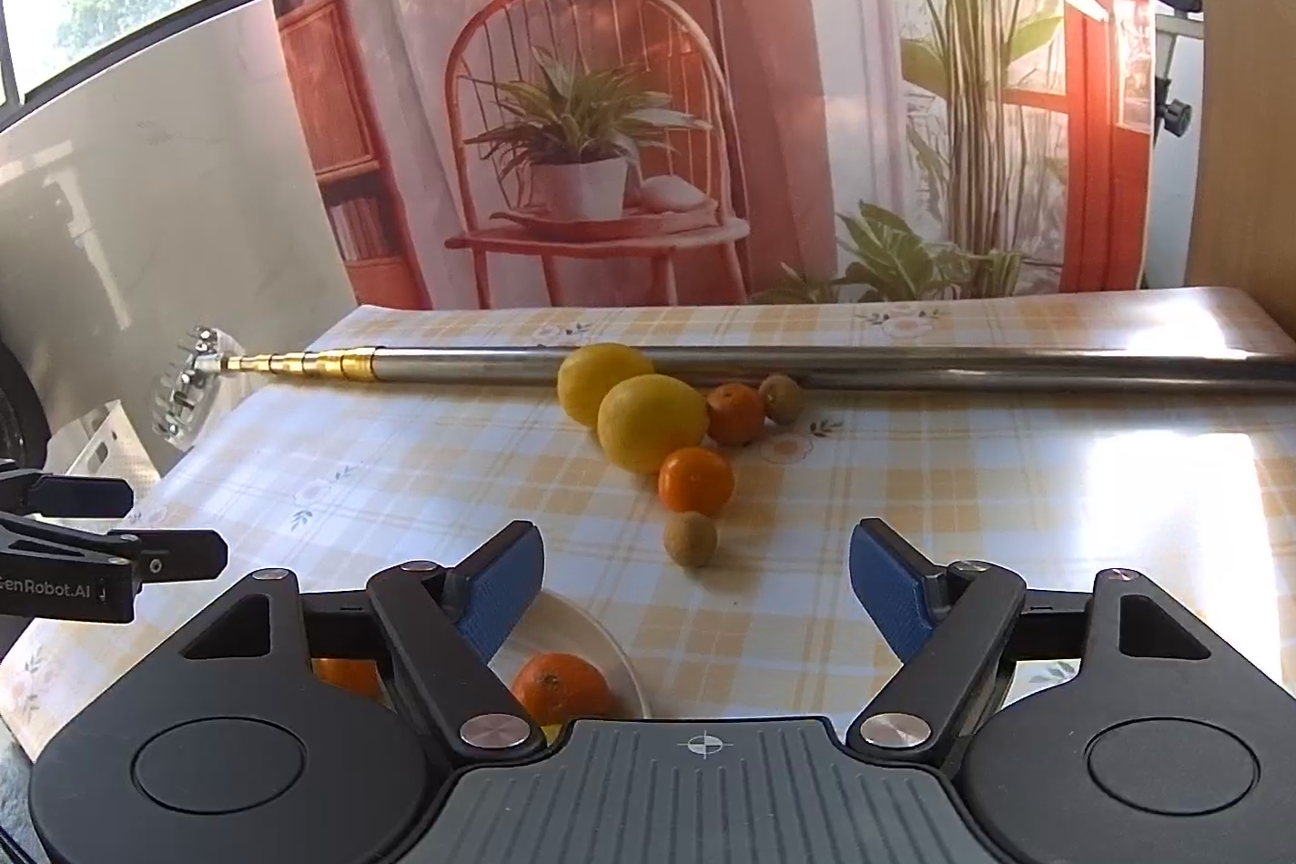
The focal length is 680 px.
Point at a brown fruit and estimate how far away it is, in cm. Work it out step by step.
Position in the image: (690, 540)
Opposite edges: (690, 513), (690, 570)
Size in pixels = 570 − 513 = 57 px
Actual size ≈ 2.8 cm
Distance = focal length × actual size ÷ size in pixels = 680 × 2.8 ÷ 57 = 33.4 cm
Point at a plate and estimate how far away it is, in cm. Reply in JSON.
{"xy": [592, 634], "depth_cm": 26.4}
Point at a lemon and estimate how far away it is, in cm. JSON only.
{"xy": [652, 421], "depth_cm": 36.6}
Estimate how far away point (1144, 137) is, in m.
0.607
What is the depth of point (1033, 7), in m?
0.585
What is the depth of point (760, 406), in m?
0.396
